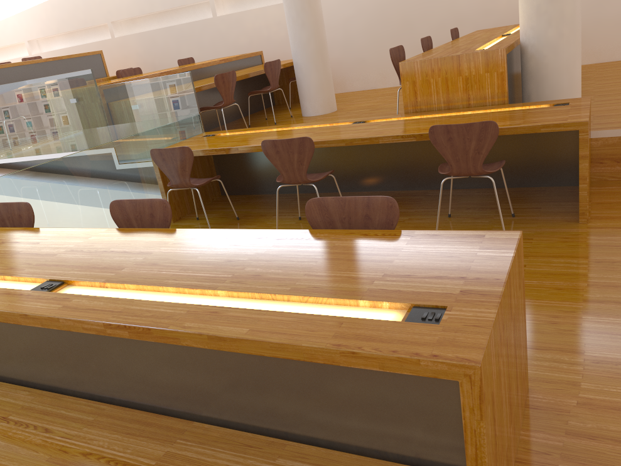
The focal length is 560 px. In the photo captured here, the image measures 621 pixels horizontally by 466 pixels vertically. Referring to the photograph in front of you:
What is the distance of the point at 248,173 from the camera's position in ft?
16.6

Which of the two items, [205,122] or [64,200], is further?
[205,122]

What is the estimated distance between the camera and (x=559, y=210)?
138 inches

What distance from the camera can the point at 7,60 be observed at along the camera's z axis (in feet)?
36.5

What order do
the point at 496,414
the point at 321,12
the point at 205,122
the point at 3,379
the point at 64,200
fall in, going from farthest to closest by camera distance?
the point at 205,122 > the point at 321,12 > the point at 64,200 > the point at 3,379 > the point at 496,414

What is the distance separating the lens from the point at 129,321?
1.65 meters

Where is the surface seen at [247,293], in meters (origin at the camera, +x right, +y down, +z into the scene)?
(-0.19, 0.18, 1.70)

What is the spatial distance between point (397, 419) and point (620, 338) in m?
1.30

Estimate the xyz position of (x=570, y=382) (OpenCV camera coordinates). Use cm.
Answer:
(93, 53, 198)

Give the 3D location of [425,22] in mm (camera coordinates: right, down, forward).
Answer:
(1536, -2815, 7441)

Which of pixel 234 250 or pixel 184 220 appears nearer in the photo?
pixel 234 250

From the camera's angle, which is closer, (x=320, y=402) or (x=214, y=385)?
(x=320, y=402)

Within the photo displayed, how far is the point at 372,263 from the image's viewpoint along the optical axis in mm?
1742

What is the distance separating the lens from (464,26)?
725 cm

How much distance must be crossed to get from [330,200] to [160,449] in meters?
1.08

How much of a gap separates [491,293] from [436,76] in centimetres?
297

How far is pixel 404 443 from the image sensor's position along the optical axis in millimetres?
1352

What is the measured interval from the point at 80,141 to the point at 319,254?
4.63 m

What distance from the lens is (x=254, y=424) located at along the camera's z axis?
5.13 feet

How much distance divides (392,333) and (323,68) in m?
5.50

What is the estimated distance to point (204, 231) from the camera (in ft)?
7.67

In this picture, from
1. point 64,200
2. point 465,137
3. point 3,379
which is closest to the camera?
point 3,379

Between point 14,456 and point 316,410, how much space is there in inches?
36.8
